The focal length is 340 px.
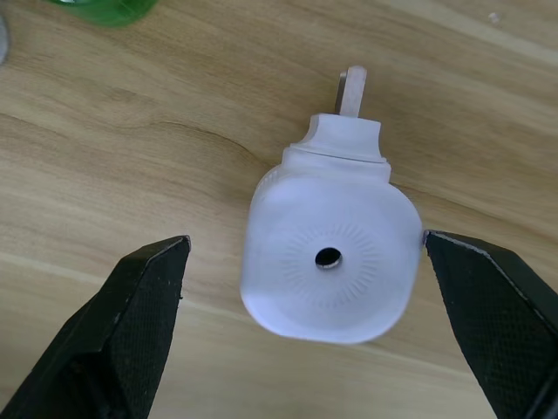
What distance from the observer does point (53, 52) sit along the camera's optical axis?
4.73 inches

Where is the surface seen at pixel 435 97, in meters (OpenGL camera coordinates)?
(0.059, 0.043, -0.128)

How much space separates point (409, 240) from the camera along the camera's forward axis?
0.10 metres

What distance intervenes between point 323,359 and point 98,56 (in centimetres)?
16.1

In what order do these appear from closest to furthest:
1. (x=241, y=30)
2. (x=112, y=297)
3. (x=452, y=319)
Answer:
(x=112, y=297)
(x=452, y=319)
(x=241, y=30)

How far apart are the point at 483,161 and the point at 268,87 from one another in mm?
90

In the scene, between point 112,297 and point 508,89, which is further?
point 508,89

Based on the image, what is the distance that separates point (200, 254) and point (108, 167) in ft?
0.17

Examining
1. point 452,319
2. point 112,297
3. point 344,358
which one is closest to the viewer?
point 112,297

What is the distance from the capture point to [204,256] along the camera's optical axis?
0.14 meters

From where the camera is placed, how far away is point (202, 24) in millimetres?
119

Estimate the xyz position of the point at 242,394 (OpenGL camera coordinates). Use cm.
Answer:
(-1.9, -9.2, -16.7)

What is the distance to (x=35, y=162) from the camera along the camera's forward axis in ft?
0.43

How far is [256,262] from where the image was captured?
9.8cm

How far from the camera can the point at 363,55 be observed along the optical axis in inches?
4.86

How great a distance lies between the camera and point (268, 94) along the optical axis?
12.6cm

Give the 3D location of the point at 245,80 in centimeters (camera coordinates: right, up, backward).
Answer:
(-1.3, 4.7, -12.5)

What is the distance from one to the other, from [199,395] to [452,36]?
0.19 metres

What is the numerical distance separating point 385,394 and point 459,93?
0.14 meters

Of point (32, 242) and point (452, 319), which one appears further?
point (32, 242)

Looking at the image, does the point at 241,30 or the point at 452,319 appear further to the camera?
the point at 241,30

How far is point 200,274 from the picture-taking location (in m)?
0.15

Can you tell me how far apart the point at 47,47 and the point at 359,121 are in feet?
0.37
